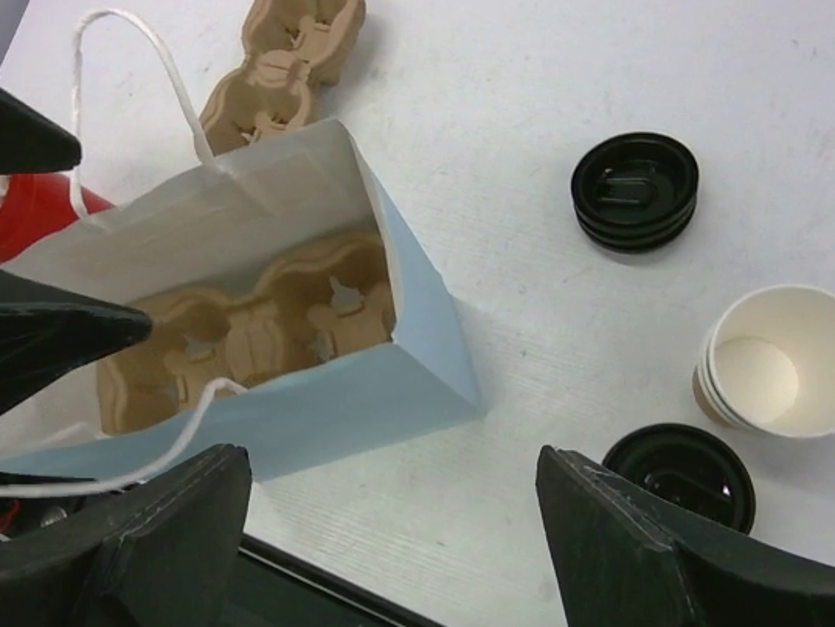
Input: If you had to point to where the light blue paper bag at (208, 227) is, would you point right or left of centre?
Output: Left
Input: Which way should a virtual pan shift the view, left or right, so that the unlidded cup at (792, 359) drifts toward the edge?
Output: Left
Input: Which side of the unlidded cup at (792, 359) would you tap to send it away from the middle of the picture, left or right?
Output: Left
